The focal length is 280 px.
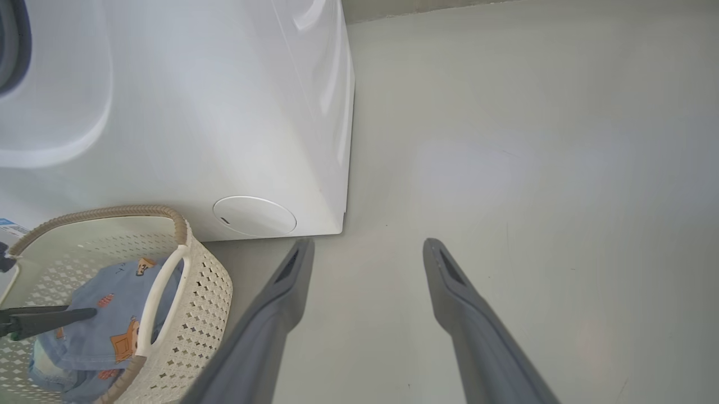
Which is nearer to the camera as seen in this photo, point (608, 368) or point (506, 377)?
point (506, 377)

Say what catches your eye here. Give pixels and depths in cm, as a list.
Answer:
- white washing machine (169,113): 23.0 cm

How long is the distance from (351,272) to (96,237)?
1.199 feet

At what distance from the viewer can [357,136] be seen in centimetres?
54.0

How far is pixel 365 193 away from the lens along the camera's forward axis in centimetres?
45.7

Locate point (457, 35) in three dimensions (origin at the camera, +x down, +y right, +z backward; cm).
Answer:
(-43.3, 25.5, -70.6)

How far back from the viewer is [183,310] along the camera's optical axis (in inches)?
10.98

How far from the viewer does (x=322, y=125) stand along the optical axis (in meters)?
0.322

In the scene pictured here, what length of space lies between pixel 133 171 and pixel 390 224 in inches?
12.75

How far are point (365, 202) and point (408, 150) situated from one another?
0.431 ft

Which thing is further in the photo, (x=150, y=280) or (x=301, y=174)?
(x=150, y=280)

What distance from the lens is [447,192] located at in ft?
1.416

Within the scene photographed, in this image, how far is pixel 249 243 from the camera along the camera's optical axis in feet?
1.434

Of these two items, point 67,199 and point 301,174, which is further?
point 67,199

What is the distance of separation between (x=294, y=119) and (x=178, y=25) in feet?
0.330

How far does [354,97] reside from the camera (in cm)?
61.5

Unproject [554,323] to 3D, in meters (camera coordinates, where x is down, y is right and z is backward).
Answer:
(0.136, 0.219, -0.305)

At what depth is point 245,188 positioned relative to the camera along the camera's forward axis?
316mm
